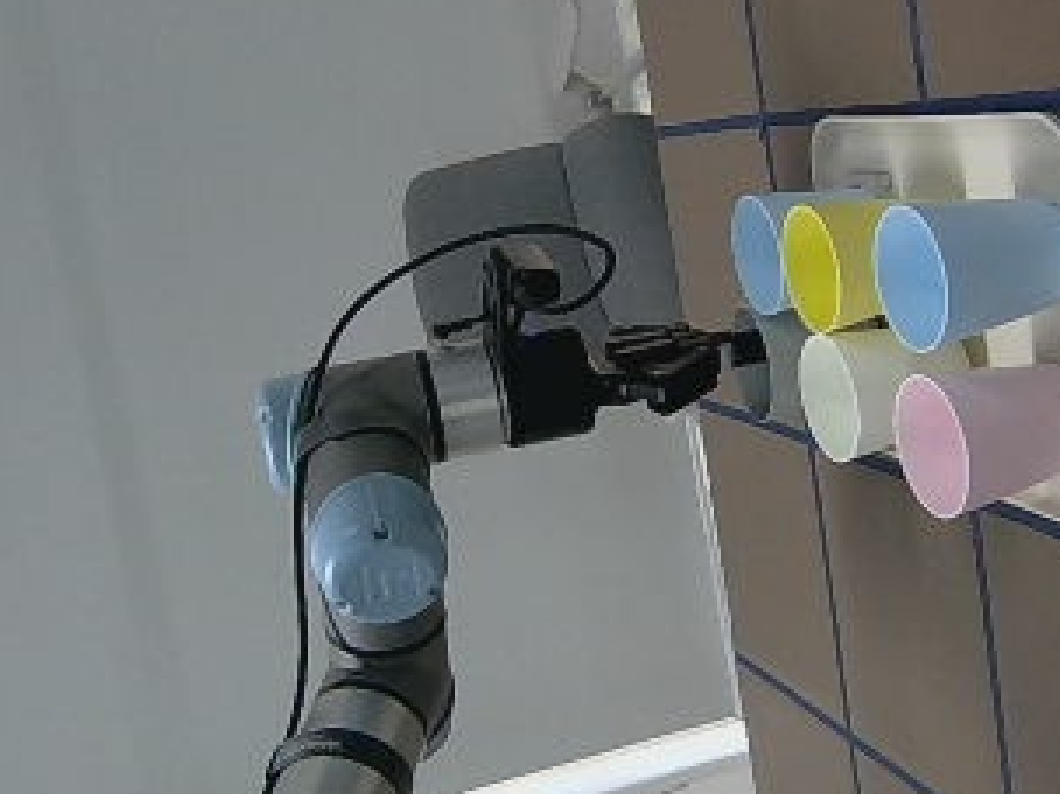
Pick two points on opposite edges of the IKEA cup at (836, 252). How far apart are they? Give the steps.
Real size ≈ 7.3 cm
Opposite edges: (836, 201), (836, 330)
Apparent size = 330 - 201 = 129 px
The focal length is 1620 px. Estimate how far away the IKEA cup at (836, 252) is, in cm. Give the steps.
Distance = focal length × real size / apparent size = 1620 × 7.3 / 129 = 91.7 cm
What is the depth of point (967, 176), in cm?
90.9
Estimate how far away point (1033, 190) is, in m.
0.848
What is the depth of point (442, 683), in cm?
98.7
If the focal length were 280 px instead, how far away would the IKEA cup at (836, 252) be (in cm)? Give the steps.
Distance = focal length × real size / apparent size = 280 × 7.3 / 129 = 15.8 cm
